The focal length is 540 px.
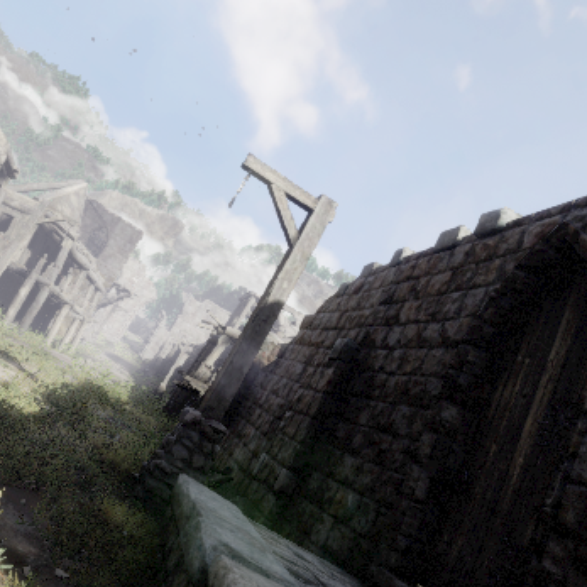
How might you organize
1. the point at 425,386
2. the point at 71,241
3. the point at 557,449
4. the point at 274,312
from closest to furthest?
1. the point at 557,449
2. the point at 425,386
3. the point at 274,312
4. the point at 71,241

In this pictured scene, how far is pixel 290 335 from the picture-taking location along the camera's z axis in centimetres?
3781

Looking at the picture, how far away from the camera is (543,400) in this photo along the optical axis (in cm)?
565

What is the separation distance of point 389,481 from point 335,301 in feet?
18.3

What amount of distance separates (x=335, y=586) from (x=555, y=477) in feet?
6.80

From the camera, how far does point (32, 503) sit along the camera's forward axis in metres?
4.61

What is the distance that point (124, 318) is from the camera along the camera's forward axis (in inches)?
2716

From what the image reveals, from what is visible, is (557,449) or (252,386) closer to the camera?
(557,449)

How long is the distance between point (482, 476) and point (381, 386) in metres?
2.30

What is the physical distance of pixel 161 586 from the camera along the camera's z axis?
170 inches

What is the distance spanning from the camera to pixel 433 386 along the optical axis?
6.91 metres

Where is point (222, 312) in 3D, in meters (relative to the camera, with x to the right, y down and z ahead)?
(-9.89, 2.36, 73.08)

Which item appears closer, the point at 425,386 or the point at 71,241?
the point at 425,386

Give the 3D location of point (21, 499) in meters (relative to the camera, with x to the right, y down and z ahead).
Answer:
(-2.30, 1.72, 4.48)

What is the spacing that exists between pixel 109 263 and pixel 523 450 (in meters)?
44.3

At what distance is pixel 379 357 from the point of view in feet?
27.9

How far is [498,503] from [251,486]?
509 centimetres

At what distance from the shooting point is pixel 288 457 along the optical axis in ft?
29.1

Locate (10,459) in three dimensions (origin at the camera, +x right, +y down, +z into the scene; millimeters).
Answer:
(-2831, 1642, 5294)

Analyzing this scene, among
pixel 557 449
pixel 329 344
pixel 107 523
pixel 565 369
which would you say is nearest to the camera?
pixel 107 523

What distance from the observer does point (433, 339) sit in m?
7.46

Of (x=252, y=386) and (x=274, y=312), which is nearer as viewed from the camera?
(x=274, y=312)

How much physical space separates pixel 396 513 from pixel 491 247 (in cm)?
352
